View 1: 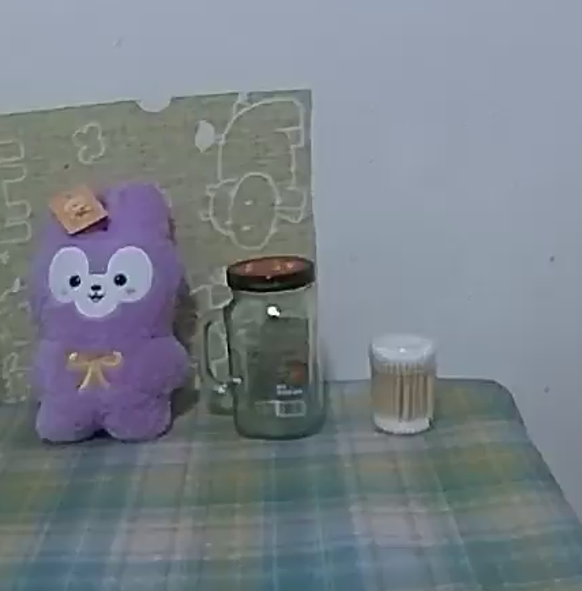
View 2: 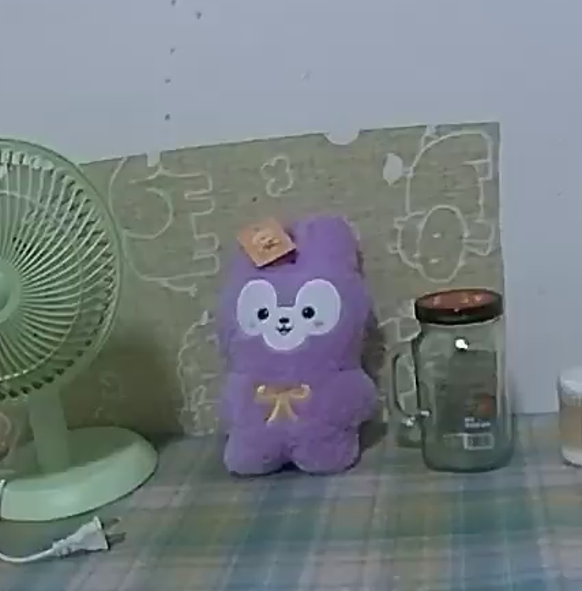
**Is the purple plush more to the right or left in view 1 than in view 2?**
left

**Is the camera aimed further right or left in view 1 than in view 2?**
right

